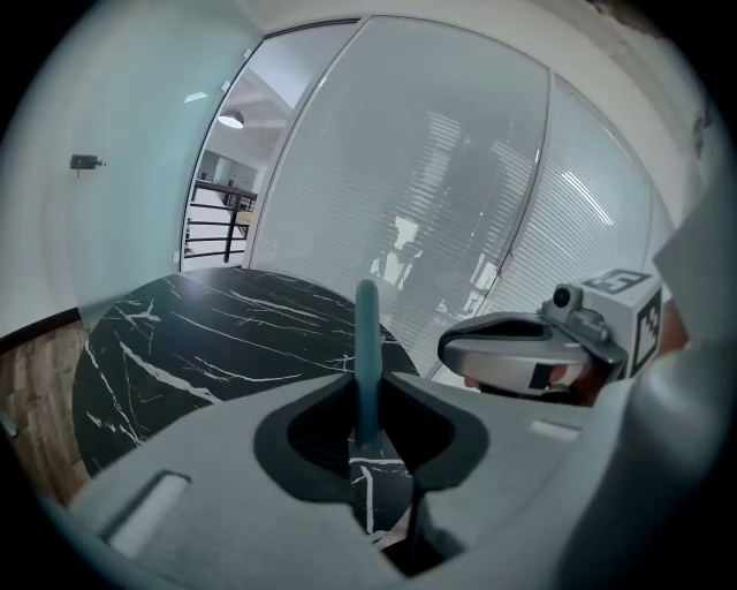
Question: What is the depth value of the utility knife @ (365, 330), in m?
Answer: About 0.107 metres.

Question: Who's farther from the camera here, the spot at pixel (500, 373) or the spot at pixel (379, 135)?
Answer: The spot at pixel (379, 135).

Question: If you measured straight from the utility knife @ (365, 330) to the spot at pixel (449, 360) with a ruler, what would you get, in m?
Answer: About 0.065 metres.

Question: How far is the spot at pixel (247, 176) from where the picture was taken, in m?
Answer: About 2.655 metres.

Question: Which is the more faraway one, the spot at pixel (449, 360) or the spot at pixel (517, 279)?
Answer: The spot at pixel (517, 279).

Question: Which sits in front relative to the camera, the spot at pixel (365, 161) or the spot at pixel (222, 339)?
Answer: The spot at pixel (222, 339).

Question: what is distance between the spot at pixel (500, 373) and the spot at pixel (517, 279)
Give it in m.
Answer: About 0.782 metres.

